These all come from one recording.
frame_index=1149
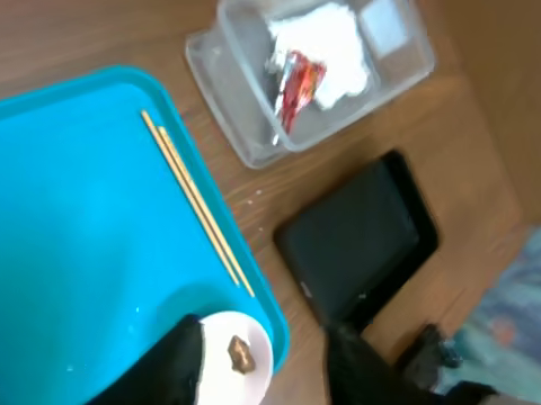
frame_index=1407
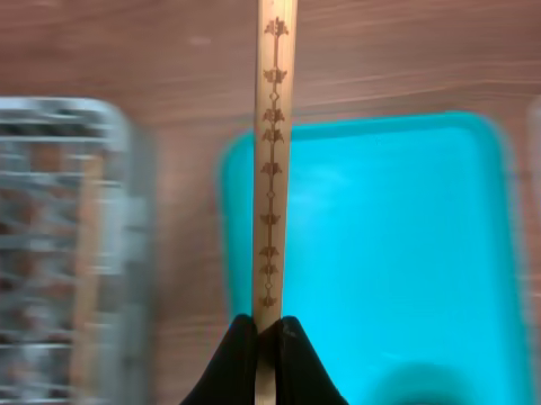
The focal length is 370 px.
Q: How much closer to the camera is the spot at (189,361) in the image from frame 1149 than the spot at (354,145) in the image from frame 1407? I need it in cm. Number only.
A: 31.8
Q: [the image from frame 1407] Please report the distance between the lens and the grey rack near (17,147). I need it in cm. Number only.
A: 36.0
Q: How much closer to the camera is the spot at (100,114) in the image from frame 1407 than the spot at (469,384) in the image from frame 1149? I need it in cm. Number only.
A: 15.7
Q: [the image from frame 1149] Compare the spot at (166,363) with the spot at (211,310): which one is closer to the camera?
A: spot at (166,363)
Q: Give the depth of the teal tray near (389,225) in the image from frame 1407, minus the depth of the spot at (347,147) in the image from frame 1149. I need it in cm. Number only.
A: -19.4
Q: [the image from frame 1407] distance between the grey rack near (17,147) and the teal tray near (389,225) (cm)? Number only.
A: 39.2
